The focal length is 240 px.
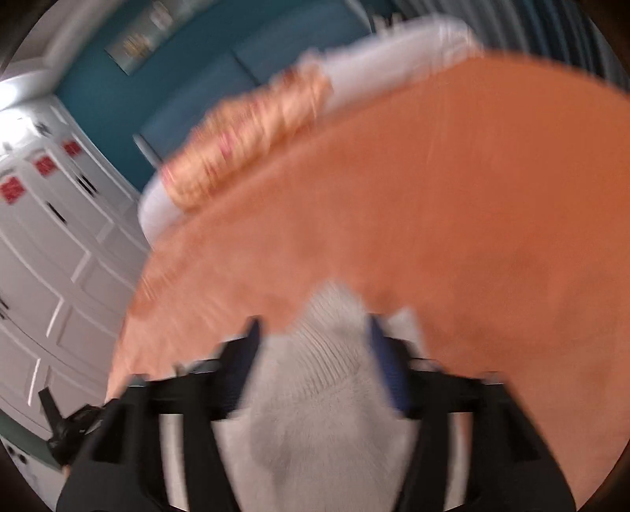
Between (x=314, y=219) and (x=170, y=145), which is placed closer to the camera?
(x=314, y=219)

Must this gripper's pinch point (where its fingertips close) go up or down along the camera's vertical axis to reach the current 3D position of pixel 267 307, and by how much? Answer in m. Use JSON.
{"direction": "down", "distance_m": 0.028}

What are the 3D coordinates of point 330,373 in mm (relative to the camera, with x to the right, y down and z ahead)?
(13, 99, 190)

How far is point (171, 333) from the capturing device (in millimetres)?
406

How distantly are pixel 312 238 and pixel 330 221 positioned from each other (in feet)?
0.117

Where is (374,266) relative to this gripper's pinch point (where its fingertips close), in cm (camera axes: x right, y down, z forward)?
(6.2, -2.7, 12.2)

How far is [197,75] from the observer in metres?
1.176

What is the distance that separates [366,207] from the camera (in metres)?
0.318

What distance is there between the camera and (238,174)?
0.808m

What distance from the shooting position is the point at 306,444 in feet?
0.473

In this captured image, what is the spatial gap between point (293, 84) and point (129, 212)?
1686 mm

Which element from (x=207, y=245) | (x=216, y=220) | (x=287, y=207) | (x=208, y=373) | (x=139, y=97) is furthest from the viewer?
(x=139, y=97)

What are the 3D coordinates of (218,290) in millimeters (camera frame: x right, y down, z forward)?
(-169, 57, 399)

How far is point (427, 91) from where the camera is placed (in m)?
0.484

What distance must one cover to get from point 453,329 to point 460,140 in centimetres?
30.0

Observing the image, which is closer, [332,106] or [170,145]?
[332,106]

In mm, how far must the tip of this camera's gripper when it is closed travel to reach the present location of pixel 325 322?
108

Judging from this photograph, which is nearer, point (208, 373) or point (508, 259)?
point (208, 373)

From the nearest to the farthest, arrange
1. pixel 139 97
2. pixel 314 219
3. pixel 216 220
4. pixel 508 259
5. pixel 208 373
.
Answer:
pixel 208 373 → pixel 508 259 → pixel 314 219 → pixel 216 220 → pixel 139 97

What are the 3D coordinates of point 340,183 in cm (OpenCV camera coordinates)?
(4.3, -12.4, 39.4)

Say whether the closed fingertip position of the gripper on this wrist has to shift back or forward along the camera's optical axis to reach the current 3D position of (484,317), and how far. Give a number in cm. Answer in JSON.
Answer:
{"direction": "forward", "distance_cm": 2.5}

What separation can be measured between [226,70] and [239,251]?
1.525 metres

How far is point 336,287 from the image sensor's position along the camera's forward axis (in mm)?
259

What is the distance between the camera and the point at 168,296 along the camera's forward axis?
526mm

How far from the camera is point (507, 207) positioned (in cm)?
19.4

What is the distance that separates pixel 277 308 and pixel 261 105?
0.731 meters

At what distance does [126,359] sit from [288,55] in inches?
70.48
